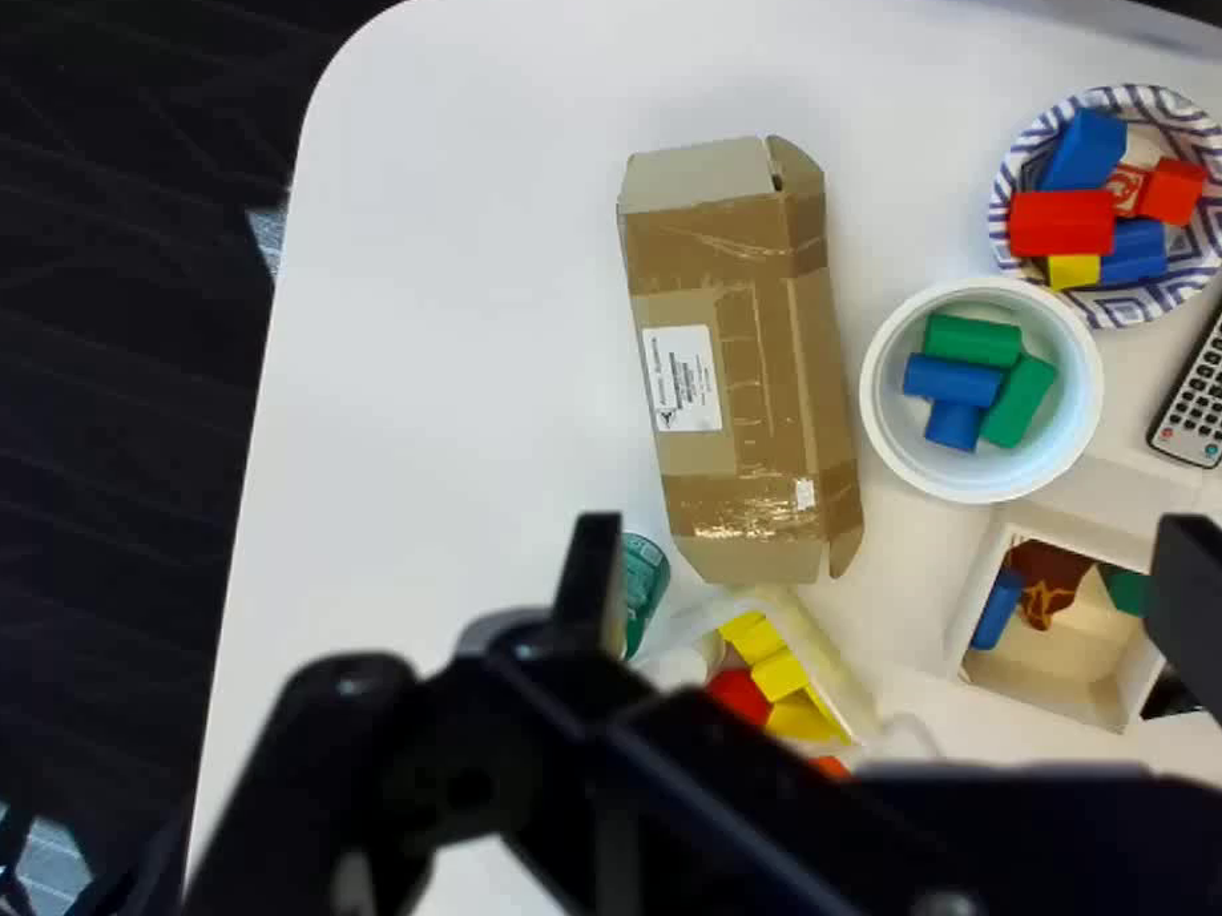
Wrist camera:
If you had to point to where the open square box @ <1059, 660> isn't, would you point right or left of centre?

Left

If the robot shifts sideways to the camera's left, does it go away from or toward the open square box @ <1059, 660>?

Away from

